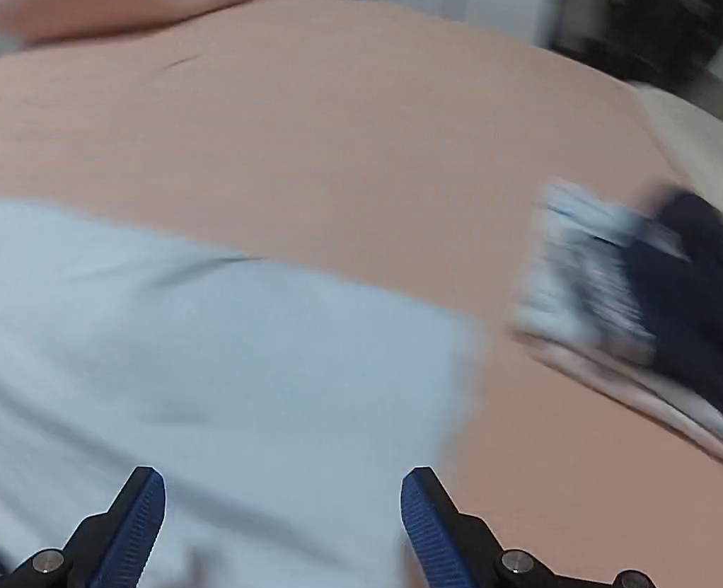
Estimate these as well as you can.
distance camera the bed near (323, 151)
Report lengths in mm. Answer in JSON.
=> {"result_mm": 383}
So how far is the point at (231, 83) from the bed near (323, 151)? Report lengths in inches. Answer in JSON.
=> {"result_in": 8.2}
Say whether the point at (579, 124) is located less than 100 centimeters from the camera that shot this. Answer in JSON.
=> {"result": true}
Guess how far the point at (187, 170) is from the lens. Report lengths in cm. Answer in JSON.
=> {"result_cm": 34.2}
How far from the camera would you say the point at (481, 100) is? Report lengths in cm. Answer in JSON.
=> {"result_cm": 54.5}
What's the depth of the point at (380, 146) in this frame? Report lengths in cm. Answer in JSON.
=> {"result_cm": 40.3}
